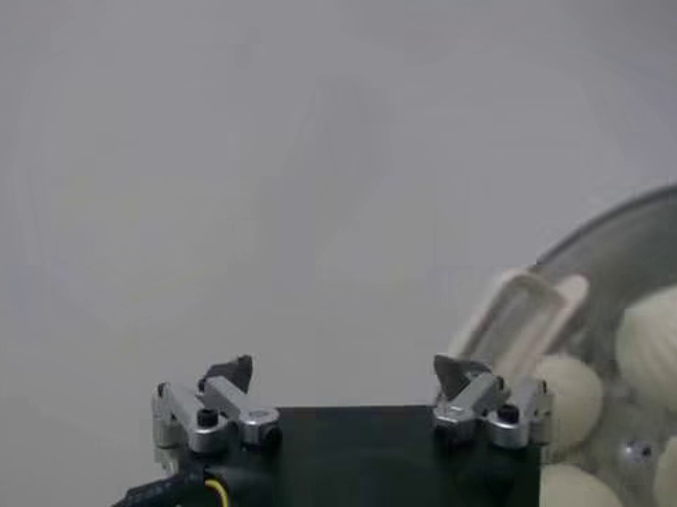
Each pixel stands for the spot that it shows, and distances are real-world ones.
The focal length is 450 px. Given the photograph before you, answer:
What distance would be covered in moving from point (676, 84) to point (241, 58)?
0.584m

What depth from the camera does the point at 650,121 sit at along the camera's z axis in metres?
0.623

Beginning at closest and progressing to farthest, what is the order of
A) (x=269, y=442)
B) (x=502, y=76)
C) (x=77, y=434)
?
(x=269, y=442), (x=77, y=434), (x=502, y=76)

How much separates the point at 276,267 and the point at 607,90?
501 millimetres

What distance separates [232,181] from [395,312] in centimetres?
26.4

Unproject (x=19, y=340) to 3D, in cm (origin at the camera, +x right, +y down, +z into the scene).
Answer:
(-38.7, 10.6, 52.9)

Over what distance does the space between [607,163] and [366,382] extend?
43.1 centimetres

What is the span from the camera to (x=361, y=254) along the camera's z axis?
57.9 cm

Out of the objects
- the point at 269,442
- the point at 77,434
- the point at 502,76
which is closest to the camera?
the point at 269,442

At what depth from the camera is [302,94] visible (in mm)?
580

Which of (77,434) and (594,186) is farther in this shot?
(594,186)

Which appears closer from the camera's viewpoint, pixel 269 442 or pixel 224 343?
pixel 269 442

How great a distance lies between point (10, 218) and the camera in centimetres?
53.5

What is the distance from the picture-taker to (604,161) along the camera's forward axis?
613 millimetres

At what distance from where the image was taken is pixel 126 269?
547 millimetres

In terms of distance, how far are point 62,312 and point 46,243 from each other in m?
0.087

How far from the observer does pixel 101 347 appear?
1.769 ft

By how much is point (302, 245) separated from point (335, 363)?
0.501 ft

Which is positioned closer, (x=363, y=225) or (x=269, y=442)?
(x=269, y=442)

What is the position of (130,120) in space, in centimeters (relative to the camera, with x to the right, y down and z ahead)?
(-26.2, -16.7, 55.7)

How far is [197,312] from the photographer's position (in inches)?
21.78

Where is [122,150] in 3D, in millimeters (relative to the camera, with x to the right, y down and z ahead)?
(-271, -128, 554)

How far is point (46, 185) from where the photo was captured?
1.776 ft
